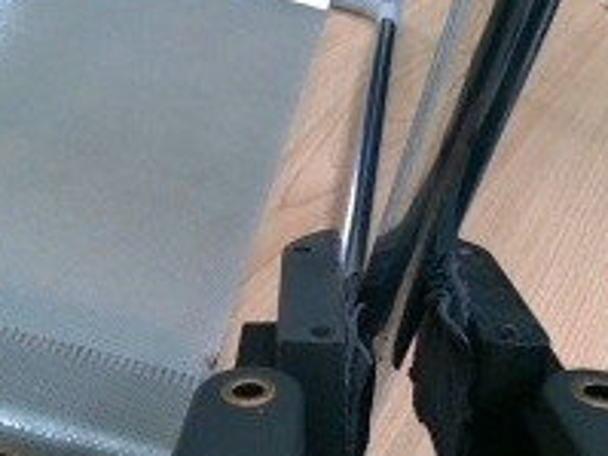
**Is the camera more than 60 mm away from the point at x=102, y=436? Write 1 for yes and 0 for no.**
1

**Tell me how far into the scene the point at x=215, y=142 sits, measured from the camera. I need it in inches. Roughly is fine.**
9 in

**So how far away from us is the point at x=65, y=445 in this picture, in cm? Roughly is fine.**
13 cm

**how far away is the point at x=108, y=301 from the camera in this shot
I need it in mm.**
169 mm

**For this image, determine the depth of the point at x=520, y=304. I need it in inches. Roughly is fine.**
3 in

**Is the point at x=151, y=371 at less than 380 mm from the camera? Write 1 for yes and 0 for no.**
1

